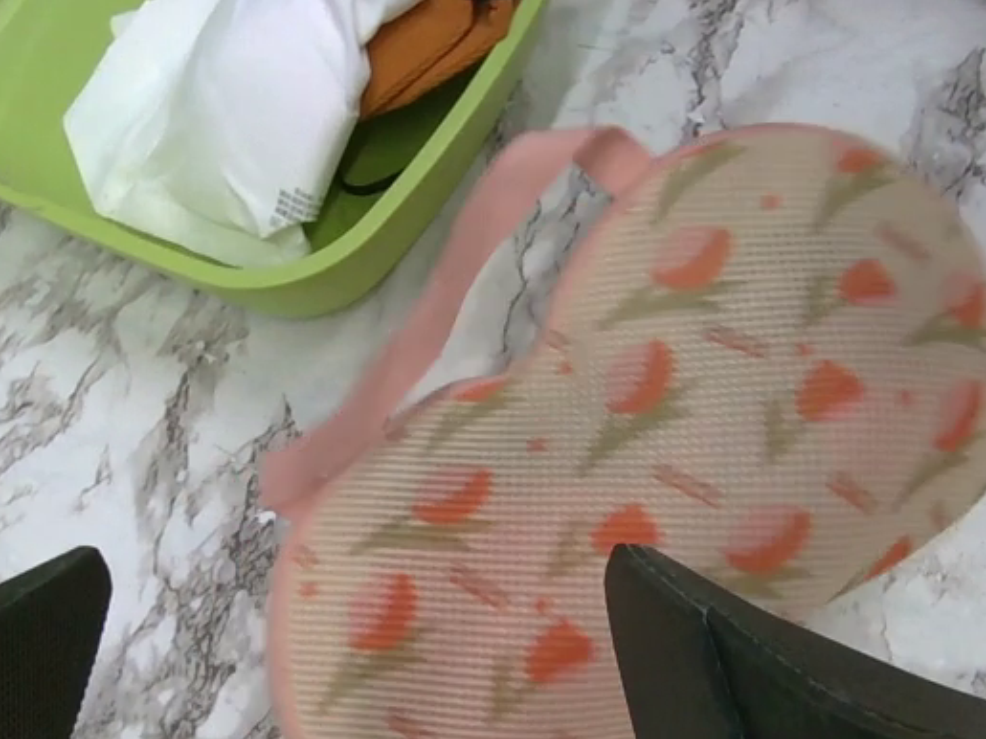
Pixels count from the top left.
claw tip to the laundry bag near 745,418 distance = 170 millimetres.
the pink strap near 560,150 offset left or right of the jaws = 65 millimetres to the right.
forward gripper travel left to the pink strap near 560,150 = 184 millimetres.
